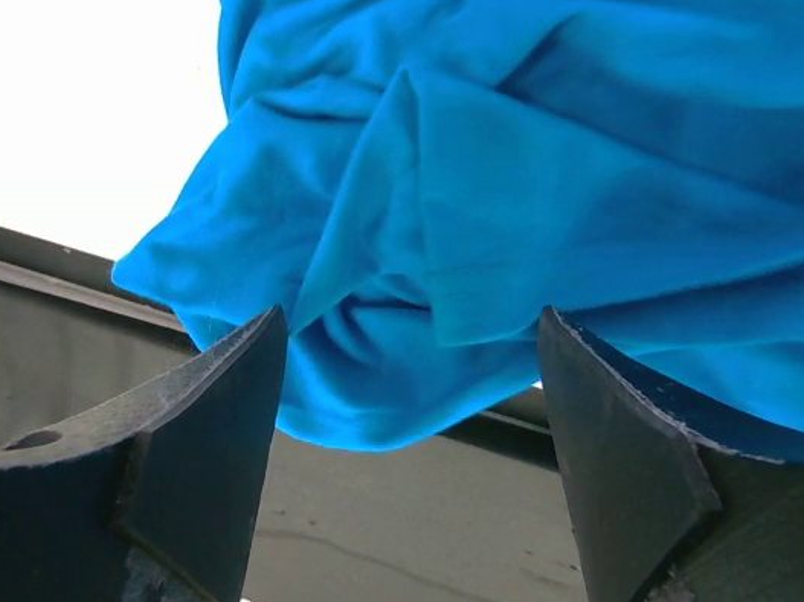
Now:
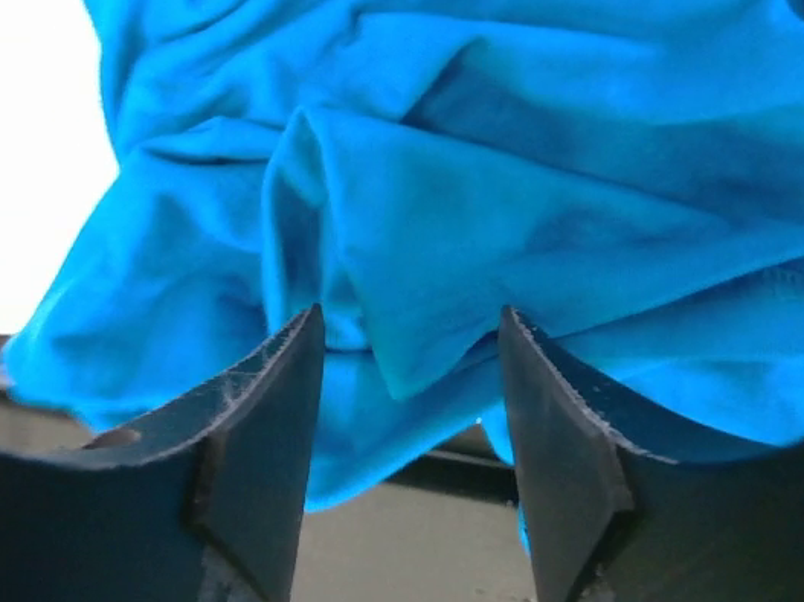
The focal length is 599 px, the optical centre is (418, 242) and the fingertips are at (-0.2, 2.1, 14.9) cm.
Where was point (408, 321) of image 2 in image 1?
[471, 282]
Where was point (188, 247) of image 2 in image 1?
[282, 192]
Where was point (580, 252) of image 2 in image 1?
[654, 231]
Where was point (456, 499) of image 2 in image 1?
[513, 460]
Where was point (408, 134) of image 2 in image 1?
[500, 102]
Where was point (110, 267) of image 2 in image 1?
[213, 200]
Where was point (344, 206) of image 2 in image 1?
[430, 164]
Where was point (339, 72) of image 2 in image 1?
[440, 39]
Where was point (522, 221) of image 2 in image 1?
[599, 195]
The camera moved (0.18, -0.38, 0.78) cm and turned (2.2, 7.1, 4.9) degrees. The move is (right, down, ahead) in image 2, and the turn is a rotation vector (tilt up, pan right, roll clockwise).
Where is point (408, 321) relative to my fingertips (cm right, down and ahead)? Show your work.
Match in image 1: (471, 282)
Lens distortion: small
With the camera's turn undone = (471, 282) rotated by (-2.2, -7.1, -4.9) degrees = (401, 303)
Disparity in y = 303 - 321 = -18 px
Pixels from centre = 303 - 242 = 61 px
Depth = (focal length * move down - pixels from centre * move ahead) / disparity = (599 * (-0.38) - 61 * 0.78) / (-18) = (-227.62 - 47.58) / (-18) = -275.2 / (-18) = 15.3 cm
Right of the camera = (x - centre x) * depth / focal length = (408 - 418) * 15.3 / 599 = -0.3 cm
Down from the camera = (y - centre y) * depth / focal length = (321 - 242) * 15.3 / 599 = 2.0 cm
Offset = (right, down, depth) - fingertips = (-0.3, 2.0, 15.3) - (-0.2, 2.1, 14.9) = (-0.1, -0.1, 0.4) cm
Would the fingertips close on that exact spot? yes
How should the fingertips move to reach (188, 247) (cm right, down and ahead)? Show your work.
Match in image 1: (282, 192)
Lens distortion: too large to triangulate
Depth ~ 14.7 cm
Right of the camera = (x - centre x) * depth / focal length = (188 - 418) * 14.7 / 599 = -5.6 cm
Down from the camera = (y - centre y) * depth / focal length = (247 - 242) * 14.7 / 599 = 0.1 cm
Offset = (right, down, depth) - fingertips = (-5.6, 0.1, 14.7) - (-0.2, 2.1, 14.9) = (-5.4, -2.0, -0.2) cm
Would the fingertips close on that exact spot? no
